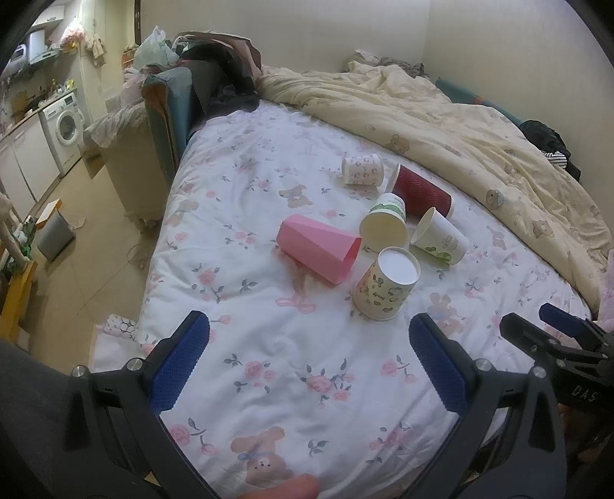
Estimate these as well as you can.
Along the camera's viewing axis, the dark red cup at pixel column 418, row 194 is 366 millimeters out.
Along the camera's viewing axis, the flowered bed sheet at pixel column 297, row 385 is 202 millimeters out.
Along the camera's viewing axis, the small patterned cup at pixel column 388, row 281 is 229 millimeters out.
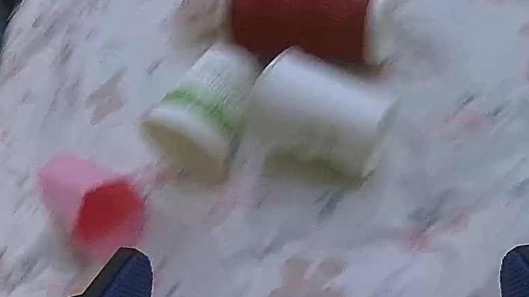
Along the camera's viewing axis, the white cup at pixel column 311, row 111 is 257 millimeters out.
